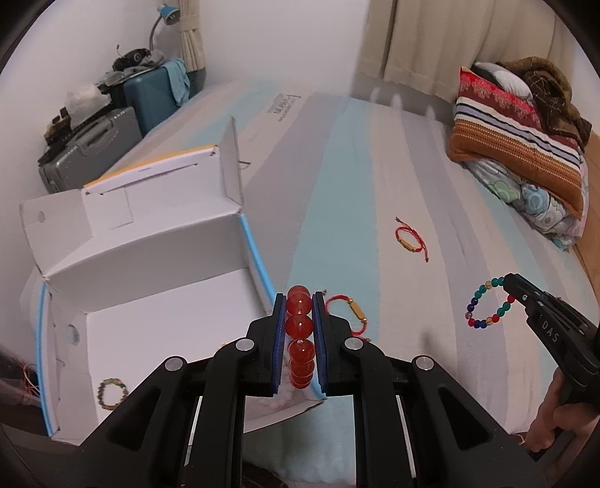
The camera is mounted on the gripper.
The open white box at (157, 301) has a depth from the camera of 31 cm.
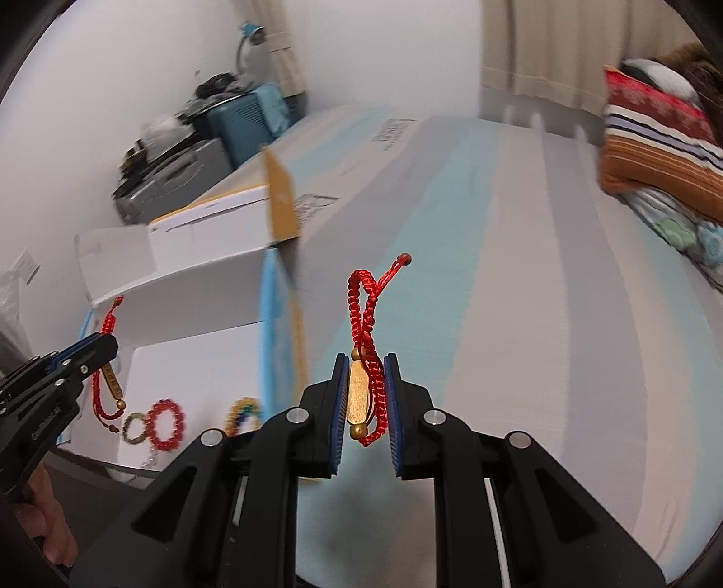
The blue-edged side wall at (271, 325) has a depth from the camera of 23 cm.
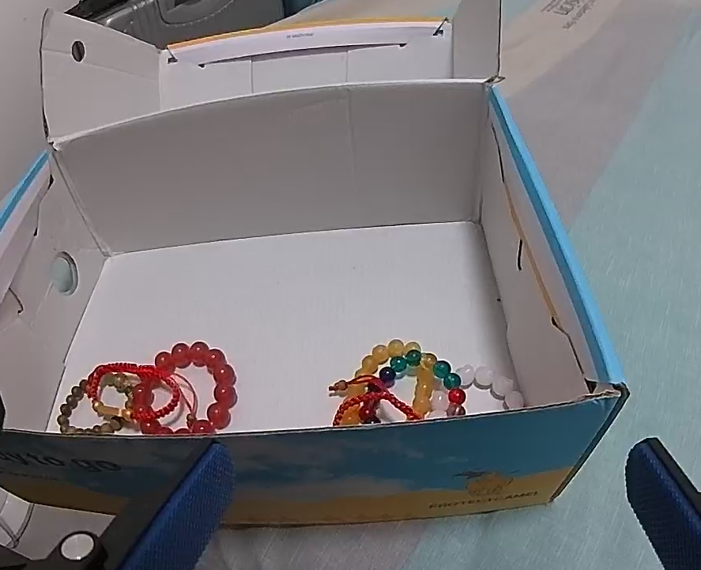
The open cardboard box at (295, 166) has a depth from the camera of 35 cm.
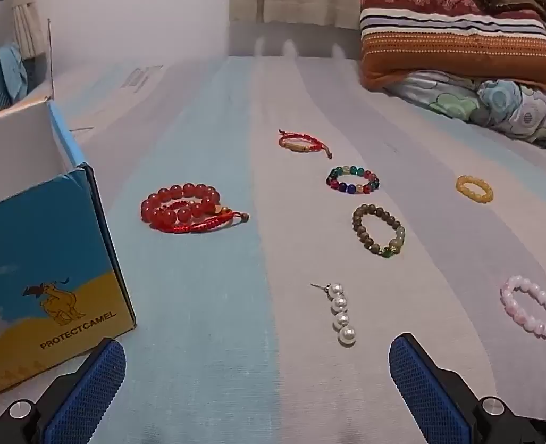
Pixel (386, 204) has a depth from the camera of 34 cm.
